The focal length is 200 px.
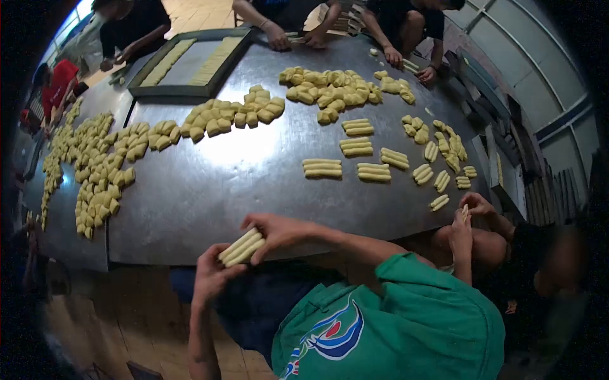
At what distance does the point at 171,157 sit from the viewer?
429 millimetres

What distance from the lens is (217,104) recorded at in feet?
1.55

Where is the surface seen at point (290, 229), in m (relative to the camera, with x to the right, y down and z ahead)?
(-0.031, 0.058, 0.342)

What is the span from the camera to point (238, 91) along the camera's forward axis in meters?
0.52

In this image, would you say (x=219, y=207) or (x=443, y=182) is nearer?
(x=219, y=207)

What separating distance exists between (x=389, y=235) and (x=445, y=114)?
2.218ft

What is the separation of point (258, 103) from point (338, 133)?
248 mm

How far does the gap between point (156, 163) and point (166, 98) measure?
24.5cm

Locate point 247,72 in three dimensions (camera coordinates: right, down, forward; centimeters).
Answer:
(-21.0, -43.6, 55.5)

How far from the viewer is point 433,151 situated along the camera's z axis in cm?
57.7

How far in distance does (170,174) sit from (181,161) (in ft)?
0.16

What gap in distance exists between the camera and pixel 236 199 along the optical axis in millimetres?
440

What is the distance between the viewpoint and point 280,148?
50.3 cm

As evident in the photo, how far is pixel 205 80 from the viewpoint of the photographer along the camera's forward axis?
46.1 cm

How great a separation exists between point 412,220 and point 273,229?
1.337ft

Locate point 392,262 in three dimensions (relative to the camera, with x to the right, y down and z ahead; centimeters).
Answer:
(14.4, 11.1, 29.6)

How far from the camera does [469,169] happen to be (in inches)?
23.85

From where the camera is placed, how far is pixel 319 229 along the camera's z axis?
0.34 m

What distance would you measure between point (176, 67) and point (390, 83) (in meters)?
0.84
